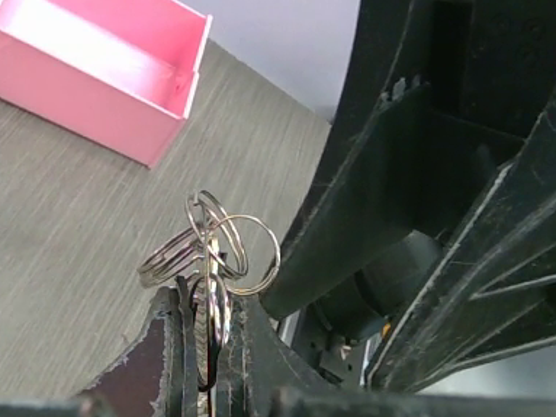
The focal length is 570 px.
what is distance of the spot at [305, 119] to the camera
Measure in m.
roughly 0.682 metres
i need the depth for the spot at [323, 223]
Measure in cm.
roughly 18.2 centimetres
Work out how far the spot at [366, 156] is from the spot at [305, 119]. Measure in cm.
roughly 50.5 centimetres
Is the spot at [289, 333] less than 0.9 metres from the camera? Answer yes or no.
yes
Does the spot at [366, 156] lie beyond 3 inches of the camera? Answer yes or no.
yes
